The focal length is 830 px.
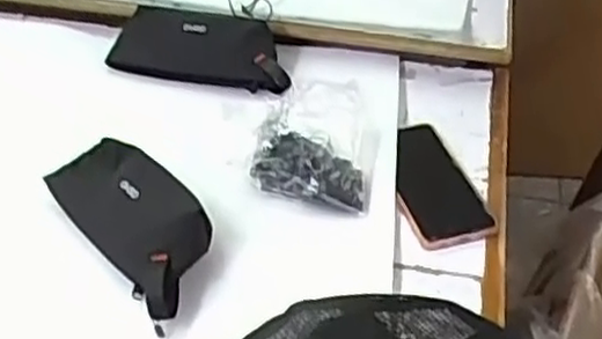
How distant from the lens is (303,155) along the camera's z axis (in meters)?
0.768

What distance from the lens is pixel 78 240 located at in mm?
741

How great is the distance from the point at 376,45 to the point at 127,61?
27.7 centimetres

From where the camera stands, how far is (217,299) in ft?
2.310

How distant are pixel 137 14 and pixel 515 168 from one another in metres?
1.210

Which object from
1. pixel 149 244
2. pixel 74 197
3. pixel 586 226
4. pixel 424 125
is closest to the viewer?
pixel 149 244

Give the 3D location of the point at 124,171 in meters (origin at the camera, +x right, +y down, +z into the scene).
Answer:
(-0.156, 0.002, 0.741)

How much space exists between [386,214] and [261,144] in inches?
5.28

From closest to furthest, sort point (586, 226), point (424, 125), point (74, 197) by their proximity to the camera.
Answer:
point (74, 197), point (424, 125), point (586, 226)

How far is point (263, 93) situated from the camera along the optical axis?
86.8cm

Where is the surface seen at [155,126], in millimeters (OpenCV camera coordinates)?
(-151, -45, 870)

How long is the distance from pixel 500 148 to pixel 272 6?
11.84 inches

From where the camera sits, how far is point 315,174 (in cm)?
76.2

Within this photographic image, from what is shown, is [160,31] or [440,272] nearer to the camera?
[440,272]

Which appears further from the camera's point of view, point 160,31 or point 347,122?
point 160,31

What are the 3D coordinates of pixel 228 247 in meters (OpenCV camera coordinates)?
(-0.063, 0.067, 0.728)

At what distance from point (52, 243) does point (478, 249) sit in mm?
383

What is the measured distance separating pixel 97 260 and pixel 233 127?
0.681 ft

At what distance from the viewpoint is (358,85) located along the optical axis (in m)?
0.850

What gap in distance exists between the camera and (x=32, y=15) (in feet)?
3.264

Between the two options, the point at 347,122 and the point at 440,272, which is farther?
the point at 347,122

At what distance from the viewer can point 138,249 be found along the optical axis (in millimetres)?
693

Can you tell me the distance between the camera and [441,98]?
896mm
